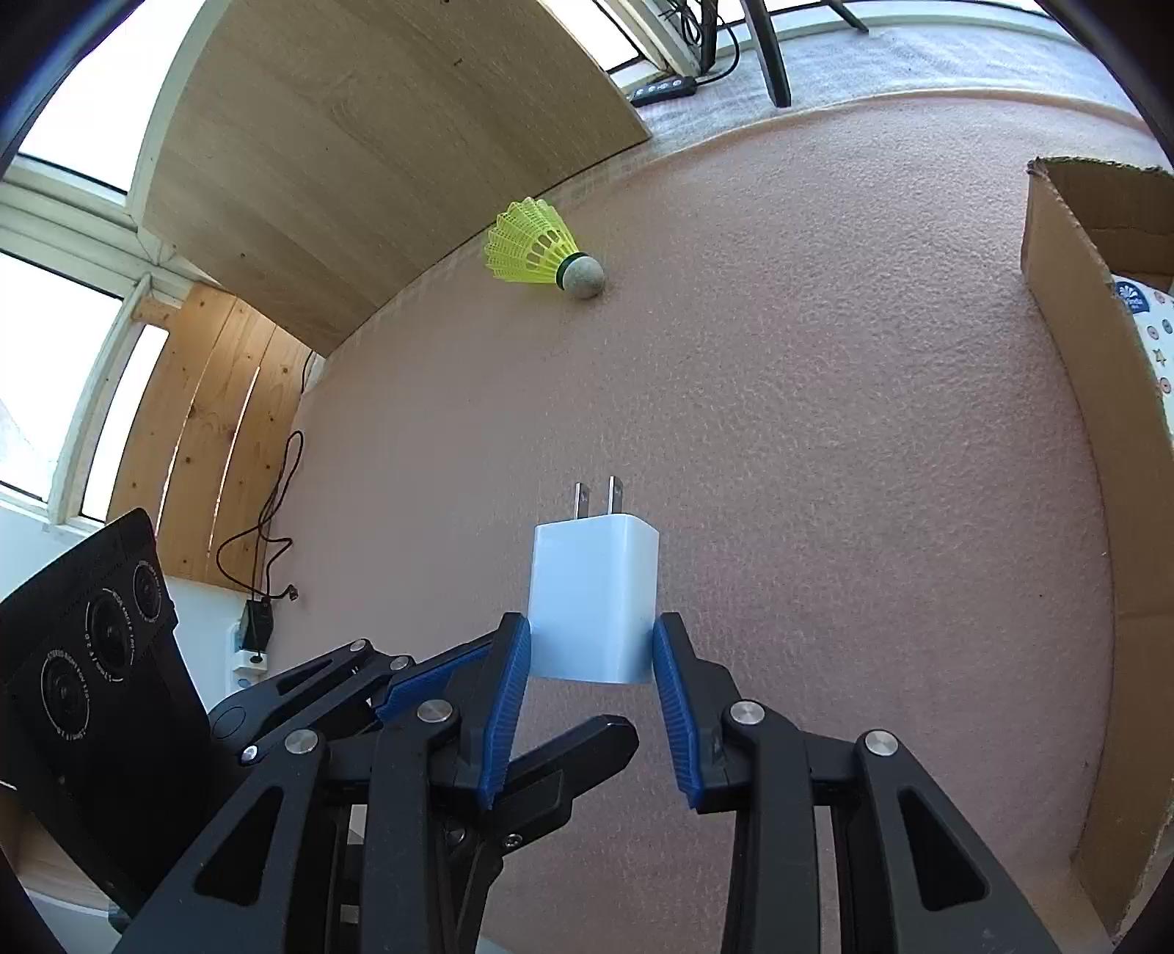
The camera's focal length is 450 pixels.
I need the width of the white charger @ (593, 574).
about 3.6cm
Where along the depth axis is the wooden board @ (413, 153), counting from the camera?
about 29.3cm
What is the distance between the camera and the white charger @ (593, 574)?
about 12.2cm
